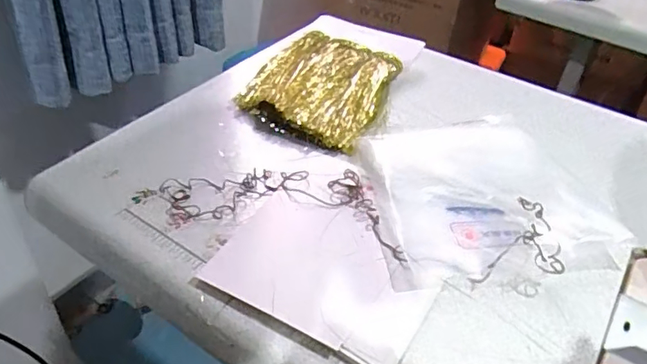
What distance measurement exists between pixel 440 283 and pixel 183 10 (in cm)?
77.3

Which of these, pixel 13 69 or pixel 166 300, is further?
pixel 13 69

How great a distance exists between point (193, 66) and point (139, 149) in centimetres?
54.6

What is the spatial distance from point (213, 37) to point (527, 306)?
0.856m

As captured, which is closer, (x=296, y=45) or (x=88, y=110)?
(x=296, y=45)

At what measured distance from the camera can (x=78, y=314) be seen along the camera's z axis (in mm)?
1281

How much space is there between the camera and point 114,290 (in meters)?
1.297

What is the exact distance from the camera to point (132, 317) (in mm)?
1296

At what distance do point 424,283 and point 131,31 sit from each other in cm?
71.5

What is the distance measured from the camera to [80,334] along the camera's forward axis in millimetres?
1272

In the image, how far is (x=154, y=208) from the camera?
1.562 ft

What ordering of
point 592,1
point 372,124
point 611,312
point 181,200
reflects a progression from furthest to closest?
1. point 592,1
2. point 372,124
3. point 181,200
4. point 611,312

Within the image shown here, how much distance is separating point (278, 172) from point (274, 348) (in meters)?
0.192

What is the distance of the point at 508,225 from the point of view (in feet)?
1.523

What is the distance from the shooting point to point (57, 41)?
824mm

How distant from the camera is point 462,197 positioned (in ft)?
1.581

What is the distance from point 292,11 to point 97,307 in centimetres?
93.6

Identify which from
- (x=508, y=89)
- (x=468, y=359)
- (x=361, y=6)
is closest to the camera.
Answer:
(x=468, y=359)

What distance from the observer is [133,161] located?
524 millimetres

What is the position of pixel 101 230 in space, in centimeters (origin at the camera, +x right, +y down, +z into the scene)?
(-20.1, 4.4, 45.4)

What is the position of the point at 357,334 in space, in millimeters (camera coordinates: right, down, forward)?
(25, 112, 375)

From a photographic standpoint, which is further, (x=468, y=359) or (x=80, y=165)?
(x=80, y=165)

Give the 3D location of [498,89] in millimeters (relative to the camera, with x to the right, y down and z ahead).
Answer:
(225, -119, 656)
